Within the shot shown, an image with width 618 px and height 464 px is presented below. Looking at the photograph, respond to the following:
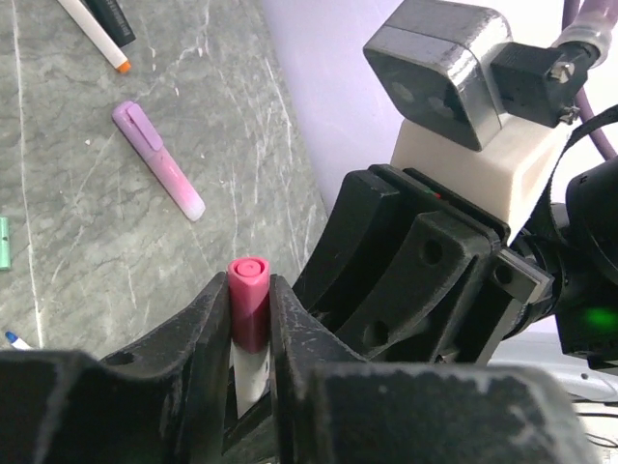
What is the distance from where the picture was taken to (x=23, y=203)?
0.815ft

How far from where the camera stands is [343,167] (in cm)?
70.7

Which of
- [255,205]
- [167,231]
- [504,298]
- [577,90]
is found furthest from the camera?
[255,205]

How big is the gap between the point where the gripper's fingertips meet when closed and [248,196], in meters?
0.348

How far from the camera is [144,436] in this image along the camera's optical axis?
0.051m

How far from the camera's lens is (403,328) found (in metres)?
0.139

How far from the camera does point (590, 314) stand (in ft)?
0.706

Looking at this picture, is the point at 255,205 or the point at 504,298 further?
the point at 255,205

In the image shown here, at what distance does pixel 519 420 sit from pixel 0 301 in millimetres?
278

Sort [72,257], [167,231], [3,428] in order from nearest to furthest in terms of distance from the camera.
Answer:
[3,428]
[72,257]
[167,231]

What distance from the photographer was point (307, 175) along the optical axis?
25.29 inches

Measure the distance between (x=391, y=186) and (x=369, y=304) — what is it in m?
0.045

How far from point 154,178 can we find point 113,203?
0.173ft

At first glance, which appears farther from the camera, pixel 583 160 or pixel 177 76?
pixel 583 160

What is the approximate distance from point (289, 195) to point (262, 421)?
449 millimetres

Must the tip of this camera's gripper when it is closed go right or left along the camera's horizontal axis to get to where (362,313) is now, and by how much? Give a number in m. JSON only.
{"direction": "right", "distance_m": 0.039}

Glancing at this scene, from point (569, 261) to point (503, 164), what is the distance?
84 millimetres

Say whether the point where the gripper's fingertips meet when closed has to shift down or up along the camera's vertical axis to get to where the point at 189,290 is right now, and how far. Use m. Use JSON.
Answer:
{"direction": "down", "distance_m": 0.035}

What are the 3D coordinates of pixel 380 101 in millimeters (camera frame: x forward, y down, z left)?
(650, -200, -108)

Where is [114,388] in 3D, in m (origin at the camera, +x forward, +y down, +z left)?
(0.040, 0.016, 0.019)

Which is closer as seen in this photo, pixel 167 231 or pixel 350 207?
pixel 350 207

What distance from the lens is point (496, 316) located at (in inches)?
5.79

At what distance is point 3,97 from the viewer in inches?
9.75

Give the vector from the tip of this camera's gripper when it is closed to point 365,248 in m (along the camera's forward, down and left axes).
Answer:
(0.011, -0.012, -0.041)

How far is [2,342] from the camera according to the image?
224 millimetres

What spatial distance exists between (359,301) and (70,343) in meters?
0.205

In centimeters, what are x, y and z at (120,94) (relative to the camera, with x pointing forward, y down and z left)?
(33.5, -11.5, 15.8)
